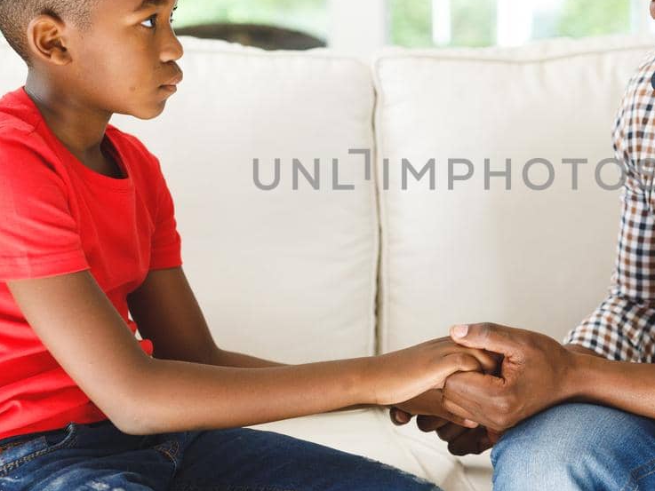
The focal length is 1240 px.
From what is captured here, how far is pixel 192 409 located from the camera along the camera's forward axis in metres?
1.24

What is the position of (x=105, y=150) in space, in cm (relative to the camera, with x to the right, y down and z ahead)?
(-25, -11, 144)

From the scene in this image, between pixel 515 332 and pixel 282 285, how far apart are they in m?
0.56

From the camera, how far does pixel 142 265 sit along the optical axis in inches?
56.1

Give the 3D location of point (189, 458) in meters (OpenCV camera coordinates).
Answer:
(-0.15, 0.23, 1.37)

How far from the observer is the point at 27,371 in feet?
4.24

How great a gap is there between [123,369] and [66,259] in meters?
0.12

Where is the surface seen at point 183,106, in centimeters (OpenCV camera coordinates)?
(-21, -20, 183)

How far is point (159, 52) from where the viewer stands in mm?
1315

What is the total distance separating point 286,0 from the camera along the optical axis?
5413 mm

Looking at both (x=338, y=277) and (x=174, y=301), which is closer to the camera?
(x=174, y=301)

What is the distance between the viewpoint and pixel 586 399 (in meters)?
1.34

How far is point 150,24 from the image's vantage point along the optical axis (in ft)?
4.31

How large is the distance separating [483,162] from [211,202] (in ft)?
1.32

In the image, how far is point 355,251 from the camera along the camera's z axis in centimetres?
186

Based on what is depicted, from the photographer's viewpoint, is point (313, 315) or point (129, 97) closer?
point (129, 97)

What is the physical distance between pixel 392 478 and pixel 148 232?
40 cm

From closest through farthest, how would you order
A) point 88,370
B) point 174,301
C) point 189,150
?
point 88,370 < point 174,301 < point 189,150

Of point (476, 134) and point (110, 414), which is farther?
point (476, 134)

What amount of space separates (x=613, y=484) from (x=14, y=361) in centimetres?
61

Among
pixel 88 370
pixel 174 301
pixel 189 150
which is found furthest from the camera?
pixel 189 150

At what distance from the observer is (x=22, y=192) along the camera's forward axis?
4.04 feet

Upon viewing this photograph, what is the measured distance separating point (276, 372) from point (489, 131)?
27.1 inches
